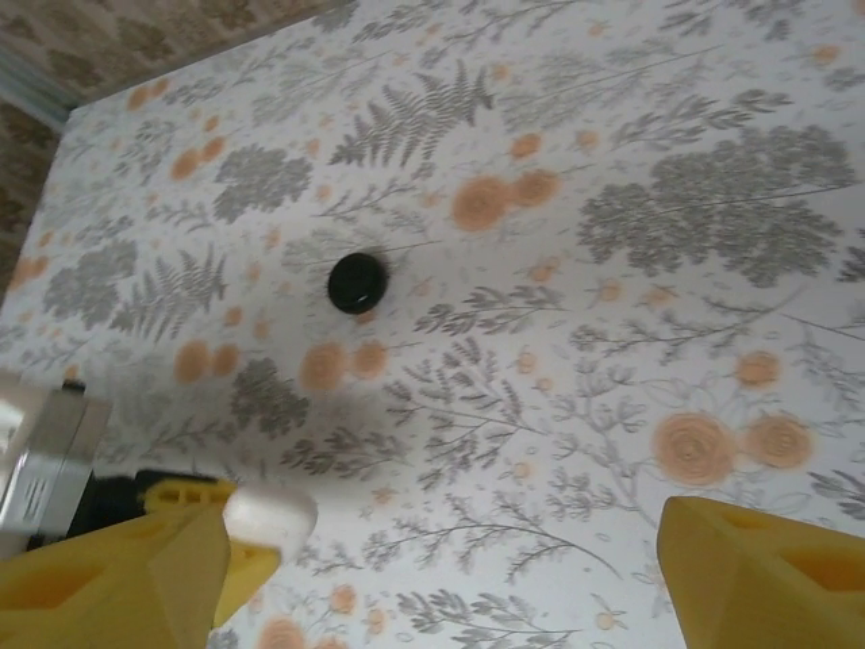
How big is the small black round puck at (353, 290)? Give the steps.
Actual size ~ 4.7 cm
Edge pixels: (343, 311), (371, 255)
Apparent size = sqrt((371 - 343)**2 + (311 - 255)**2) = 63 px
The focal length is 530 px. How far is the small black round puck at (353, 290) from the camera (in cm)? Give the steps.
Depth = focal length * actual size / apparent size = 530 * 4.7 / 63 = 39.5 cm
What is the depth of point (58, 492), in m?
0.20
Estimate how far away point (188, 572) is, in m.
0.08
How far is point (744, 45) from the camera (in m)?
0.35
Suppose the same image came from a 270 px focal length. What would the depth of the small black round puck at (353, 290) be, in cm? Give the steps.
Depth = focal length * actual size / apparent size = 270 * 4.7 / 63 = 20.1 cm
